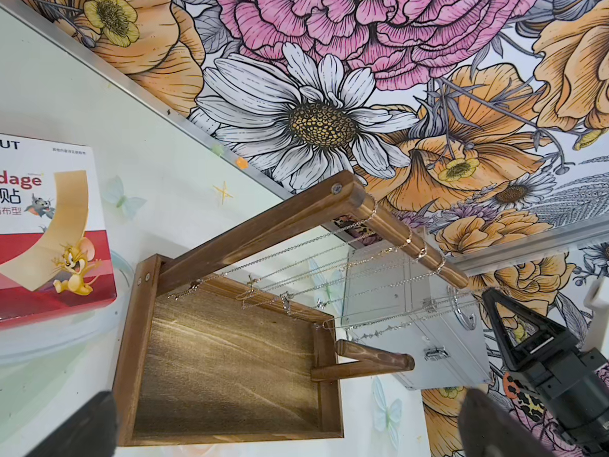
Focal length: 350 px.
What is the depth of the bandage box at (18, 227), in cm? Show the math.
Physical span ≈ 13.2 cm
Endpoints: (14, 136), (24, 322)
Span in the image = √((24 − 14)² + (322 − 136)²) = 186 px
Depth = focal length × physical span / span in the image = 350 × 13.2 / 186 = 24.8 cm
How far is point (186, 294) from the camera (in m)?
0.389
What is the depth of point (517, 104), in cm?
48.4
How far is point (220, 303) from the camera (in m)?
0.421
